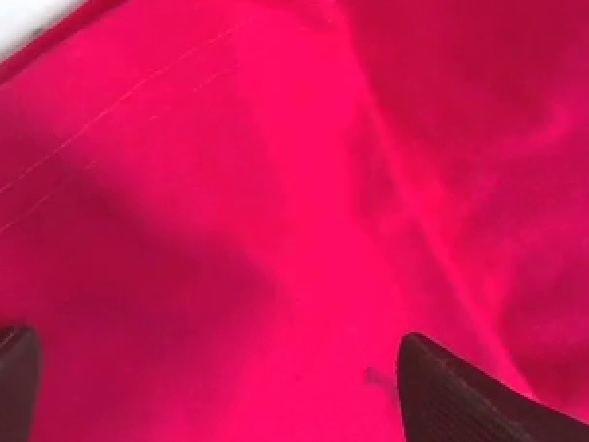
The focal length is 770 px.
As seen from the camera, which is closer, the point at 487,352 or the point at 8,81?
the point at 8,81

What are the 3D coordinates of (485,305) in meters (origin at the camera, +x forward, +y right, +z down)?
(0.202, 0.049, 0.022)

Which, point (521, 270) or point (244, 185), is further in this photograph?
point (521, 270)

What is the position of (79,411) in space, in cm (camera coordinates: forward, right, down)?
(16.0, -4.6, 4.1)

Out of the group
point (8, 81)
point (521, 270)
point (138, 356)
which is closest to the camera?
point (8, 81)

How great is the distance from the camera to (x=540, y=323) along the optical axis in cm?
19.5

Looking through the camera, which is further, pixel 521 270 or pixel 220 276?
pixel 521 270

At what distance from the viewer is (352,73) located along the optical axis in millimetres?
173

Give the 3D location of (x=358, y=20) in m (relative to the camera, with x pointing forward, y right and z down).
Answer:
(0.168, 0.013, -0.042)

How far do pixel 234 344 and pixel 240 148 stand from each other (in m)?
0.046

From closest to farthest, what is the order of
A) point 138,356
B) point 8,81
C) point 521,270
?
point 8,81, point 138,356, point 521,270

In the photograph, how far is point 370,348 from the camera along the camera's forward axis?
0.653ft

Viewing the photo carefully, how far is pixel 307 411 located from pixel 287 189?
0.059 meters

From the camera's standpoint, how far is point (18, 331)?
0.462 feet

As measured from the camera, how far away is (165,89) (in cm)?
15.3

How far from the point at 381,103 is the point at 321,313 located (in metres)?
0.052

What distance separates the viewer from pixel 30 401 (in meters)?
0.143

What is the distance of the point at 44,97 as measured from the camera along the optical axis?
141mm

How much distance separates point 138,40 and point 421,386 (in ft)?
0.273

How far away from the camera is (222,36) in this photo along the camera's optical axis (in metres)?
0.157

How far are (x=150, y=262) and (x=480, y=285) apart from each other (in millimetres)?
87

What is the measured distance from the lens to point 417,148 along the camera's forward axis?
7.18 inches

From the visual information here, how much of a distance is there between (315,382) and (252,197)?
0.054 m
